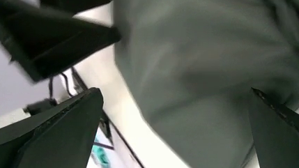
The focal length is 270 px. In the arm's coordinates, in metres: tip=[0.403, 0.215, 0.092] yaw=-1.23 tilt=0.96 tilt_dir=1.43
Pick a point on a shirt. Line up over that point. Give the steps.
Shirt: at (200, 52)
Going straight down, the gripper lands at: (220, 73)
Offset right in the image ≈ -0.016 m
Offset up in the image ≈ 0.009 m
Image right, in the arm's axes = (cos(yaw), sin(yaw)) = (cos(-1.23), sin(-1.23)) = (0.334, -0.942)
Image up, in the arm's axes = (-sin(yaw), cos(yaw)) = (0.942, 0.334)
Move = offset right × image right + offset up × image up = -0.016 × (0.334, -0.942) + 0.009 × (0.942, 0.334) = (0.003, 0.018) m
Goal = tip + move = (0.403, 0.215) + (0.003, 0.018) = (0.406, 0.233) m
Distance to move = √(0.003² + 0.018²) = 0.018 m
Lined up to begin with (within 0.02 m)? 0.018 < 0.02, so yes
